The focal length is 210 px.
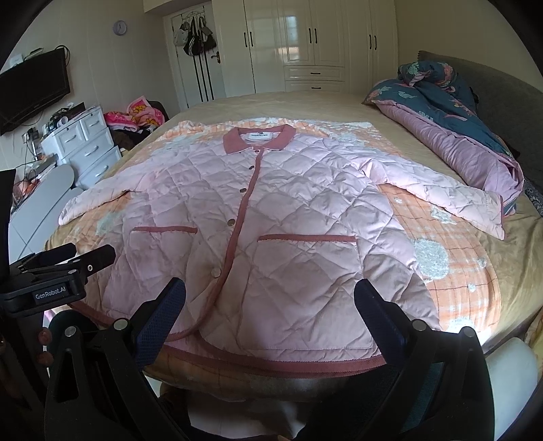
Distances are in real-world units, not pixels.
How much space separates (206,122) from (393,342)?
1.13 meters

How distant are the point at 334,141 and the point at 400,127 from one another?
56.5 centimetres

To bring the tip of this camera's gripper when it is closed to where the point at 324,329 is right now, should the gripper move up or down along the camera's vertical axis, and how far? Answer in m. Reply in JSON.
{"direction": "down", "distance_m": 0.076}

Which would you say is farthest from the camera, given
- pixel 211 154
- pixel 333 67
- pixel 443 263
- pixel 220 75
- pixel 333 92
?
pixel 220 75

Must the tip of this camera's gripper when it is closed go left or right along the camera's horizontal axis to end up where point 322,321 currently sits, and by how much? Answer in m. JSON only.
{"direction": "right", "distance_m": 0.055}

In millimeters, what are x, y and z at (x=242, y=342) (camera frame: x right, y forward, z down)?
(-30, 197, 130)

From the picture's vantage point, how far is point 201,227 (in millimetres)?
333

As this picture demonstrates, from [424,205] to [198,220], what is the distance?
456mm

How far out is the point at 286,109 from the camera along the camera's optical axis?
40.55 inches

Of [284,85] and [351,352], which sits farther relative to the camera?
[284,85]

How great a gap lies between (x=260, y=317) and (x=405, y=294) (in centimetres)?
16.8

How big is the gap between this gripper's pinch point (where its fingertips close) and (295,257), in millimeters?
144

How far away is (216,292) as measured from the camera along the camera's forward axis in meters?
0.24

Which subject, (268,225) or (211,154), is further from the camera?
(211,154)

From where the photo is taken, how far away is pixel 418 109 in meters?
0.68

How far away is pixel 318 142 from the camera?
0.56 metres

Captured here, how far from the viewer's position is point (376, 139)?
2.113 feet

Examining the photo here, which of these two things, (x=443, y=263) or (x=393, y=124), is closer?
(x=443, y=263)

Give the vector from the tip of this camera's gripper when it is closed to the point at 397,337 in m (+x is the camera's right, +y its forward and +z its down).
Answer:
(0.048, -0.069, 0.008)

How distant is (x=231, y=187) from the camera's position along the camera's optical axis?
0.43m

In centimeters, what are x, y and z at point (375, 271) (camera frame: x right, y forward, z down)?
(13.3, 23.4, 6.2)

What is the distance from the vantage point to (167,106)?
8.500 feet

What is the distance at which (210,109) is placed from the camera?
4.080ft

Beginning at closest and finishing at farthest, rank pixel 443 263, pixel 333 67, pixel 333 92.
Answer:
1. pixel 443 263
2. pixel 333 92
3. pixel 333 67

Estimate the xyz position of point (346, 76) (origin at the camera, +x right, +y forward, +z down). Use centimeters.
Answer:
(99.2, 209.1, -190.3)

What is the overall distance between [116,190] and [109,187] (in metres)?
0.06

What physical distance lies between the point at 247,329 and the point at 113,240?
31.3 cm
